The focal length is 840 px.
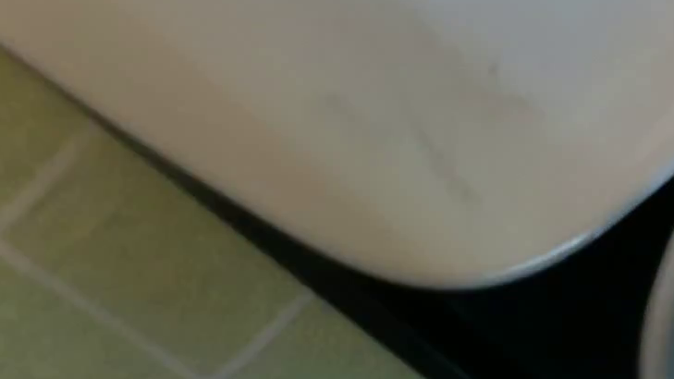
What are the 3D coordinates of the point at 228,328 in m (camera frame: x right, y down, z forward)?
(-0.020, 0.026, 0.154)

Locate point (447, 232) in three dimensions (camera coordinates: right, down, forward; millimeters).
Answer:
(17, 7, 127)

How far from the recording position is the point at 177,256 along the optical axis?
148mm

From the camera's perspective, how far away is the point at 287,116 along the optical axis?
0.13 meters

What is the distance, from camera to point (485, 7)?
0.13m

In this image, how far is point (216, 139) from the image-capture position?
0.411 ft

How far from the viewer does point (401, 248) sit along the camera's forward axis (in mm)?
126

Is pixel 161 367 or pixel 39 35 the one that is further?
pixel 161 367

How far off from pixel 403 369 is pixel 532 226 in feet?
0.16

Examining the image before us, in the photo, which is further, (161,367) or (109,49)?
(161,367)

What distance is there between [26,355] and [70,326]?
0.01 metres

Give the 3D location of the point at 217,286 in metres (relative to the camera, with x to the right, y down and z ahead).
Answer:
(-0.021, 0.017, 0.151)

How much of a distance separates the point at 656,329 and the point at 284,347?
0.07 metres

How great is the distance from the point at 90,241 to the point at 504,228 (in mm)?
71

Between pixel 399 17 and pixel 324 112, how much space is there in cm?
1.8

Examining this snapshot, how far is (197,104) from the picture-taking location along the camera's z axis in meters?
0.12

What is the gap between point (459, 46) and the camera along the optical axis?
0.13 metres

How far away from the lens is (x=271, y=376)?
15.9 cm

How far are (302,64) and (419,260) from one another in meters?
0.03

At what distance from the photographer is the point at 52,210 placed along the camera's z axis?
14.4 cm
